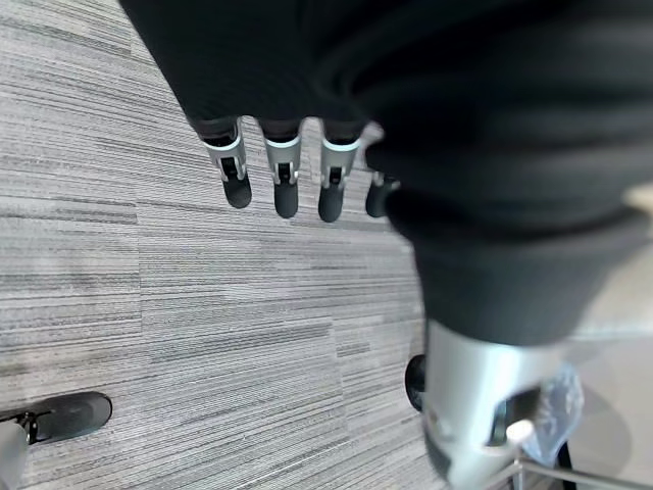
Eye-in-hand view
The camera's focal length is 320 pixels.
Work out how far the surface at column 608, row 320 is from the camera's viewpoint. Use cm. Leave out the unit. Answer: 72.3
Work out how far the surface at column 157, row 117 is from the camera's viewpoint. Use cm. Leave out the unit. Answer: 60.4
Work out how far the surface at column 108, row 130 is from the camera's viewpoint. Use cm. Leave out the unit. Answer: 55.4
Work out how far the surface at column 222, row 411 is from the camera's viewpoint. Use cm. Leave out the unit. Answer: 57.7
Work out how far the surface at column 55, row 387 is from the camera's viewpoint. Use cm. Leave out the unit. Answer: 45.7
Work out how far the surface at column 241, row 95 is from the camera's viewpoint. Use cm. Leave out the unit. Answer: 8.1
